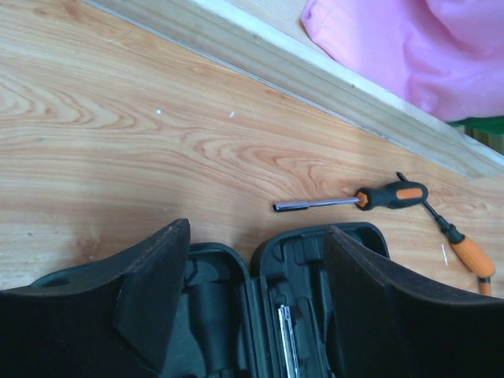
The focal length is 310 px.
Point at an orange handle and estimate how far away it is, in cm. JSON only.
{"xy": [476, 260], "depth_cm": 38.1}
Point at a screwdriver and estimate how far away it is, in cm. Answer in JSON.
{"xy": [399, 194], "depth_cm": 32.4}
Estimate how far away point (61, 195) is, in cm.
20.2
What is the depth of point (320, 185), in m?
0.309
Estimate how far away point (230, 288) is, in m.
0.226
